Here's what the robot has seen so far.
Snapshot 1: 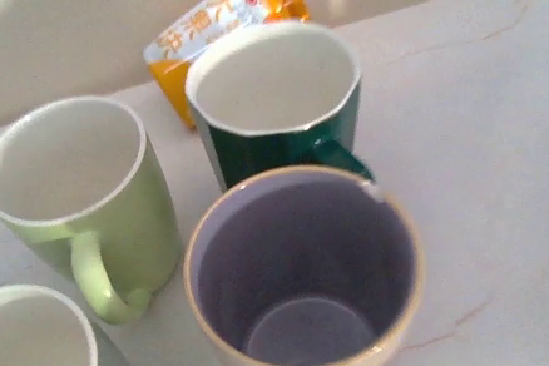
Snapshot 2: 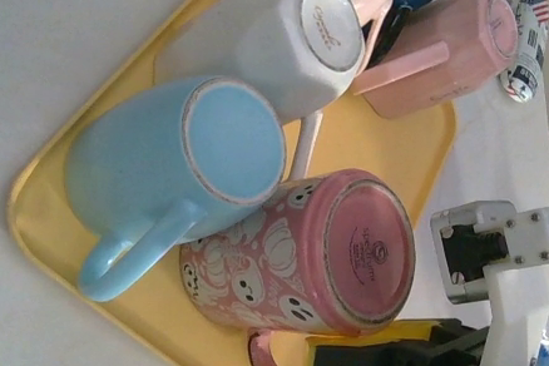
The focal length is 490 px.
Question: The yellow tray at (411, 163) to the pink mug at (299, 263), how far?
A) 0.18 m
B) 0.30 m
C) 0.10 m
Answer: B

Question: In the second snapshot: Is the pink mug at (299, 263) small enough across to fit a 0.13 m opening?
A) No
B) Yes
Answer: B

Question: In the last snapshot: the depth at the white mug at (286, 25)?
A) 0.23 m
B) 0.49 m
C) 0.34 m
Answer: A

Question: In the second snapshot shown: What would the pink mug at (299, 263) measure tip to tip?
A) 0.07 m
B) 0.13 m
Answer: B

